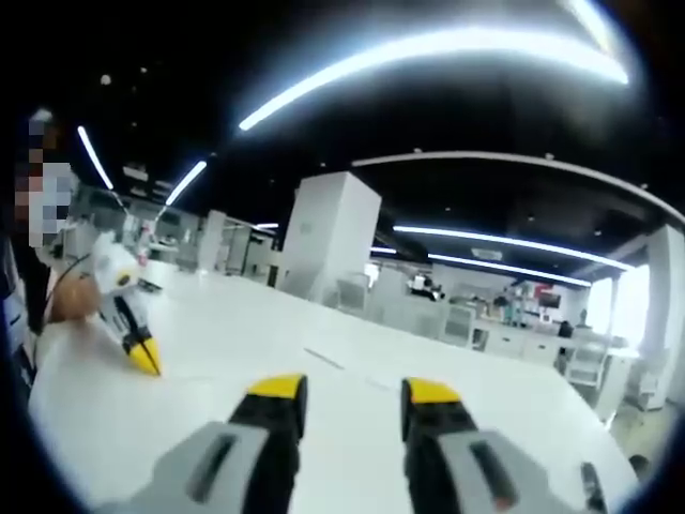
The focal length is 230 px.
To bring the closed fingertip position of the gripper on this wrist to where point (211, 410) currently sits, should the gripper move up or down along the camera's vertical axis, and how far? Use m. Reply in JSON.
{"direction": "down", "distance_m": 0.094}

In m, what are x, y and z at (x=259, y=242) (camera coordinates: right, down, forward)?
(-2.040, -0.703, 4.803)

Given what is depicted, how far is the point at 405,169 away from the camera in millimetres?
2875

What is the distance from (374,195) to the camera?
10.897ft

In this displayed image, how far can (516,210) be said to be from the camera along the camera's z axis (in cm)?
295.4

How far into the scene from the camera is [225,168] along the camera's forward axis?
327.4 cm

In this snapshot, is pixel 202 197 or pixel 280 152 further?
pixel 202 197

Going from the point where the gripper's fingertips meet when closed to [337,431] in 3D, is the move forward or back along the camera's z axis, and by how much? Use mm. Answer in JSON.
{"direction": "forward", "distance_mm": 91}

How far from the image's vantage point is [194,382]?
21.6 cm

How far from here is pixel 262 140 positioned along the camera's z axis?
8.469 feet

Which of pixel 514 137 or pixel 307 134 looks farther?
pixel 307 134

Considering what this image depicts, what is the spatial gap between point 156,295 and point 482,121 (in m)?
2.792

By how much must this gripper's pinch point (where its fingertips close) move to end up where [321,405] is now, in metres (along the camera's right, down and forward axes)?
(-0.050, 0.128, 0.146)

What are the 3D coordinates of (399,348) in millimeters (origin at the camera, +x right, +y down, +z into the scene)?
(156, 233, 660)

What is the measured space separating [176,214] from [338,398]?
5869 millimetres

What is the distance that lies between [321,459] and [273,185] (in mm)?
4321

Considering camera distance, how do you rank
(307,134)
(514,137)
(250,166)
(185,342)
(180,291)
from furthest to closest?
(250,166)
(307,134)
(514,137)
(180,291)
(185,342)

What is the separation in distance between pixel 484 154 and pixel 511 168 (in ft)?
2.634

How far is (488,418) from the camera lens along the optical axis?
0.263m

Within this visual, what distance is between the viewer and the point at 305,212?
3.150m

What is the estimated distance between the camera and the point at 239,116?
6.750 feet

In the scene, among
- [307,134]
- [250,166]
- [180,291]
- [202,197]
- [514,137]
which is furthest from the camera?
[202,197]

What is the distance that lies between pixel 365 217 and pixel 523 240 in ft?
11.437

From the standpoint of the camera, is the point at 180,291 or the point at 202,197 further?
the point at 202,197

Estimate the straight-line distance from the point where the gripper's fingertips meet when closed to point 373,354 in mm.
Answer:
452

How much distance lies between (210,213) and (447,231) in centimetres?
543.2

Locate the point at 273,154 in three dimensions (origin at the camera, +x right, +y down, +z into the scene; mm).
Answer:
(-1134, -1775, 2894)
